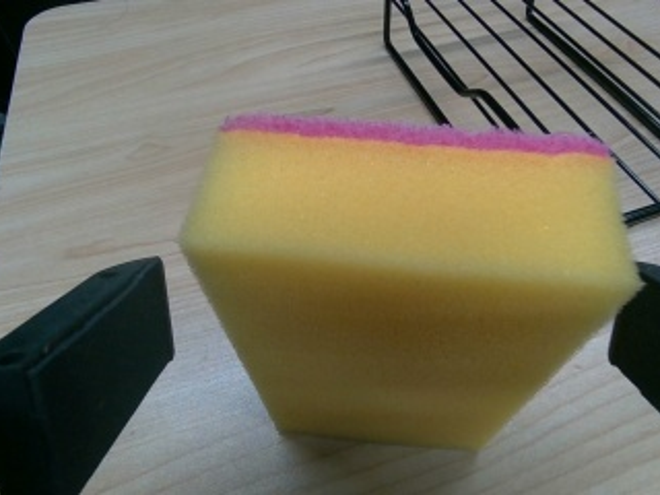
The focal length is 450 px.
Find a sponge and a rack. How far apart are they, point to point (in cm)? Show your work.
Sponge: at (407, 252), depth ≈ 6.7 cm
Rack: at (551, 67), depth ≈ 27.5 cm
Difference in the image plane ≈ 16.5 cm
Depth difference = 27.5 − 6.7 = 20.8 cm
Straight-line distance = √(difference in the image plane² + depth difference²) = √(16.5² + 20.8²) = 26.5 cm
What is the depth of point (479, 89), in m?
0.255
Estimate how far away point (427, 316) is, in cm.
7.6
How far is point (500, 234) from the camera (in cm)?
6.8
